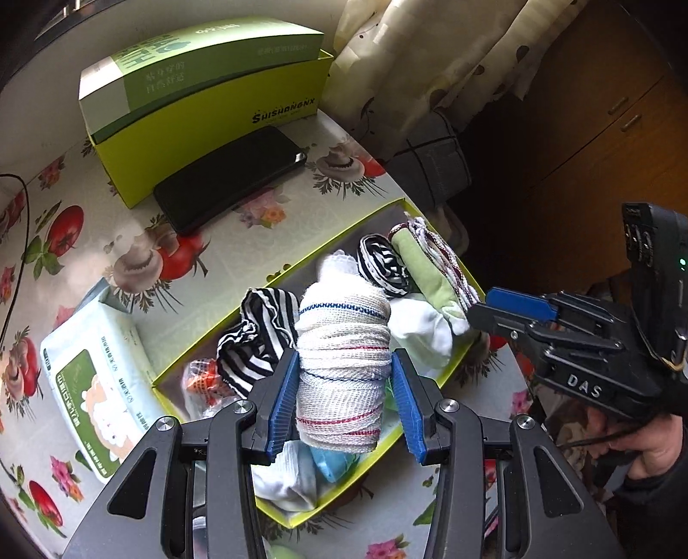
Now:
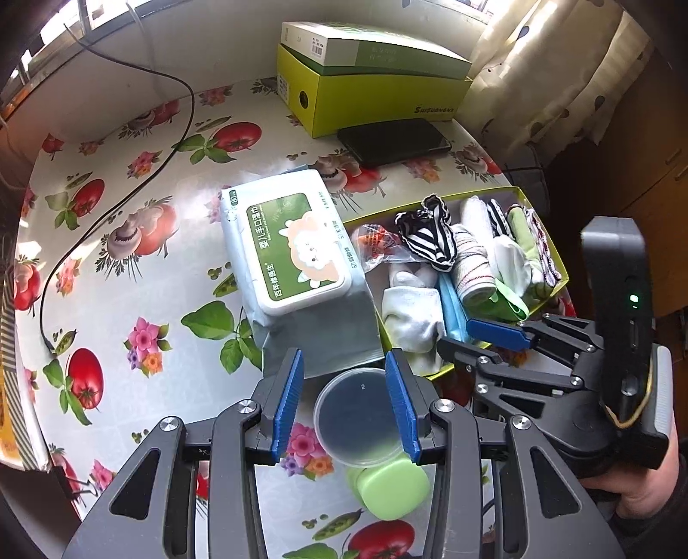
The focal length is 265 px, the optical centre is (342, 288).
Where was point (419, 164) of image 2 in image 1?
[257, 202]
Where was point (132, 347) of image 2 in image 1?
[58, 480]
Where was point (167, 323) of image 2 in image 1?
[68, 460]
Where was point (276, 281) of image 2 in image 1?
[98, 459]
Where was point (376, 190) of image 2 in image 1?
[196, 267]
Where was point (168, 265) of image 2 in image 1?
[47, 405]
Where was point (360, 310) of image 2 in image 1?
hidden
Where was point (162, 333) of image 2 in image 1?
[69, 468]
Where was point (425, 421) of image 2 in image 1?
on the gripper
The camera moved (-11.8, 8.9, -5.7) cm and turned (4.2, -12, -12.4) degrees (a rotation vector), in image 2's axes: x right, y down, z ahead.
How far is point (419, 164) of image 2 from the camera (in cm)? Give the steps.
In image 1: (257, 202)
Lens distortion: too large to triangulate
Depth by eye: about 31.8 cm
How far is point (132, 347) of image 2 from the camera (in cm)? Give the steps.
In image 1: (58, 480)
Lens distortion: too large to triangulate
Depth by eye: about 19.3 cm
